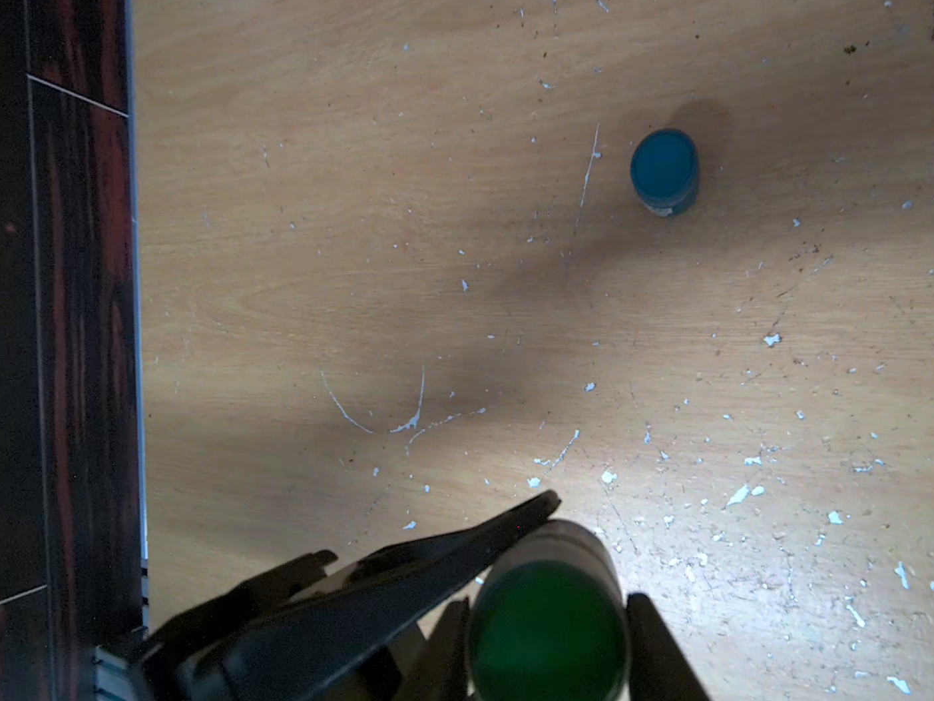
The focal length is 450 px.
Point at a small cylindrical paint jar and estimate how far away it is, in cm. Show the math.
Pixel: (666, 160)
Opposite edges: (630, 172), (699, 172)
Span in the image = 699 − 630 = 69 px
Physical span ≈ 3.3 cm
Depth = focal length × physical span ÷ span in the image = 450 × 3.3 ÷ 69 = 21.5 cm
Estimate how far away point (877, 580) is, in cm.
22.6
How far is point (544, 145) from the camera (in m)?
0.28
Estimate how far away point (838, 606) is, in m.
0.23
